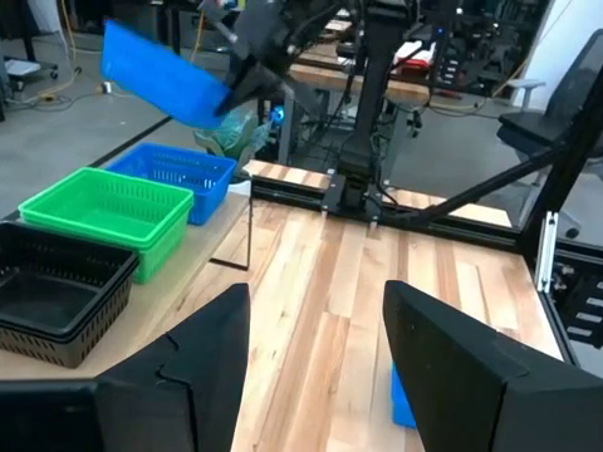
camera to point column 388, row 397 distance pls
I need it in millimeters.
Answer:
Close to 525 millimeters.
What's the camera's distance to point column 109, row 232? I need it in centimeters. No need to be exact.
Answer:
It's 39 centimeters away.
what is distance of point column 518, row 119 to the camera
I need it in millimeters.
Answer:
2249 millimeters, roughly.
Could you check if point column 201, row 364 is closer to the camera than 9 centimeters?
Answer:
Yes
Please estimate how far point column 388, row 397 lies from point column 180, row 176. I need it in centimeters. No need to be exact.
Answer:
Just about 42 centimeters.
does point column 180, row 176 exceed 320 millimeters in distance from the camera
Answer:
Yes
